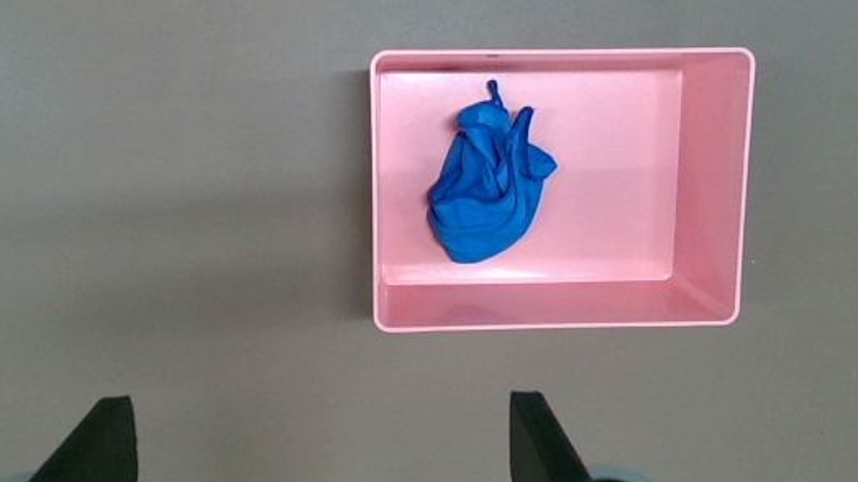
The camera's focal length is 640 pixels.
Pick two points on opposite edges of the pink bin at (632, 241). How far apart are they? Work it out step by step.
True size ≈ 33.4 cm
Opposite edges: (375, 191), (746, 187)
Size in pixels = √((746 − 375)² + (191 − 187)²) = 371 px
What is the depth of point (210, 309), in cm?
64.7
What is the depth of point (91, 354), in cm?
65.3
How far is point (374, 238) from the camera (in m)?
0.562
